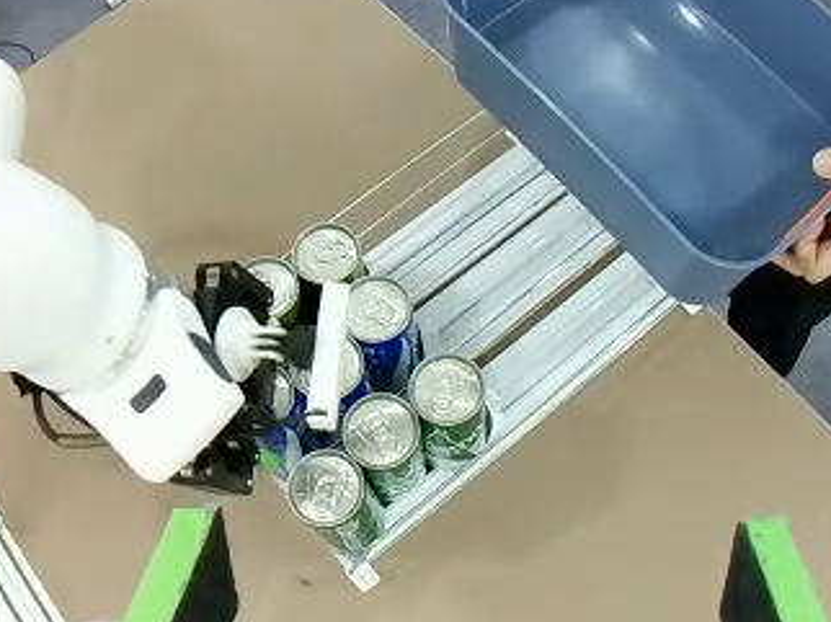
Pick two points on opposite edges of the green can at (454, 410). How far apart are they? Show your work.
Actual size ≈ 4.3 cm
Opposite edges: (421, 421), (482, 402)
Size in pixels = sqrt((482 - 421)^2 + (421 - 402)^2) = 64 px
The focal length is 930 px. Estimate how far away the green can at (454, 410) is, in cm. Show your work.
Distance = focal length * actual size / size in pixels = 930 * 4.3 / 64 = 62.5 cm
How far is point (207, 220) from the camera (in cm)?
84.5
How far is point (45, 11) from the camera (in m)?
2.118
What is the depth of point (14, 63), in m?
2.058
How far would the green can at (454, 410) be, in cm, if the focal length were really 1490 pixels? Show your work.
Distance = focal length * actual size / size in pixels = 1490 * 4.3 / 64 = 100.1 cm
